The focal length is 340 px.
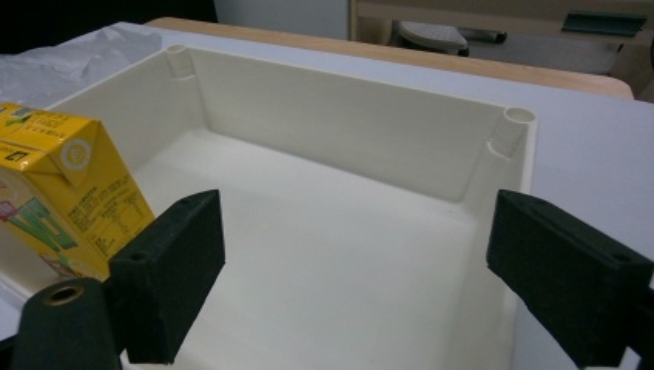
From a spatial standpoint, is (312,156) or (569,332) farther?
(312,156)

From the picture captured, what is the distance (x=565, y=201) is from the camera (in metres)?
0.249

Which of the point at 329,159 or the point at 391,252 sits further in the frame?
the point at 329,159

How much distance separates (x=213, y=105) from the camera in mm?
313

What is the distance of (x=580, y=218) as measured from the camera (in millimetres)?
237

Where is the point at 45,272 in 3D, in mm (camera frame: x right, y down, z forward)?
(-174, 54, 206)

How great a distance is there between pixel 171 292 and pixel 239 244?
0.545 ft

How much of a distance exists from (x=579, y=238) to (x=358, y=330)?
0.454ft

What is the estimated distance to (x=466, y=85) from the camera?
378mm

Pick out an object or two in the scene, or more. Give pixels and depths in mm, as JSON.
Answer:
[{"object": "carton", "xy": [59, 198], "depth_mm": 147}]

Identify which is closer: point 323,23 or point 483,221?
point 483,221

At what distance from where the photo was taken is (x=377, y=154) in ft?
0.852

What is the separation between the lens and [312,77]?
0.250 m

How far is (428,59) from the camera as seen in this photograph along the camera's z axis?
478mm

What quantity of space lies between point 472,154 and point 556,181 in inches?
3.69

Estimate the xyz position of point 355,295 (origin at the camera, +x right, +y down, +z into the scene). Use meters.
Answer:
(0.017, 0.066, 0.200)

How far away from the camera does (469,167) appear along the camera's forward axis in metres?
0.231

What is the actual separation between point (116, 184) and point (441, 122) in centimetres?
19.7
